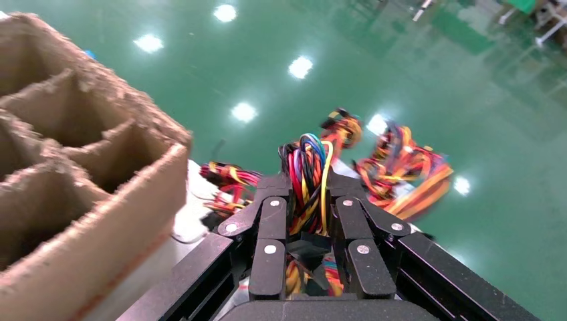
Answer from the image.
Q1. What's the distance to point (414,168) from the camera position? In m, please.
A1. Roughly 0.311 meters

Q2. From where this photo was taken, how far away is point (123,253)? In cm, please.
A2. Roughly 36.3 centimeters

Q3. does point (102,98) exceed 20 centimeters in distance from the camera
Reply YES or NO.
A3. YES

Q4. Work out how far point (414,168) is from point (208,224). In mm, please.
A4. Roughly 388 millimeters

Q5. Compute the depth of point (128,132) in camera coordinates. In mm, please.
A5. Roughly 342 millimeters

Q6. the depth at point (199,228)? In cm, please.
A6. Roughly 54.9 centimeters

